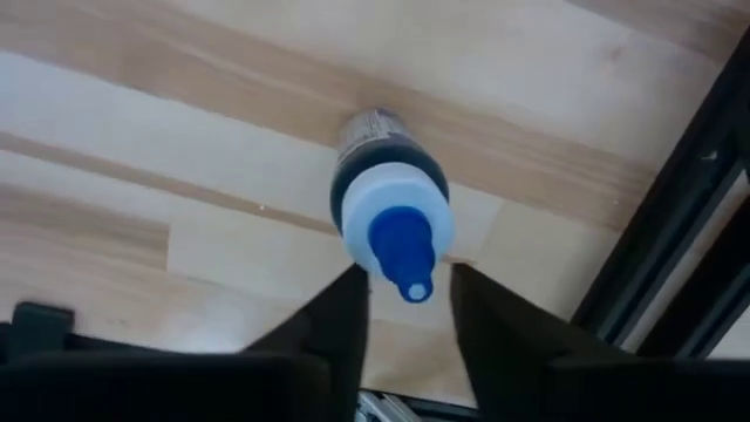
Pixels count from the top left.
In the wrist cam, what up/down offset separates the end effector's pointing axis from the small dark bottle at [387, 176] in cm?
up by 3.0
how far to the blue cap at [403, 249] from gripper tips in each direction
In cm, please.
left by 0.4; up by 1.9; back by 2.0
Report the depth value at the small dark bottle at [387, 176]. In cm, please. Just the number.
9.7
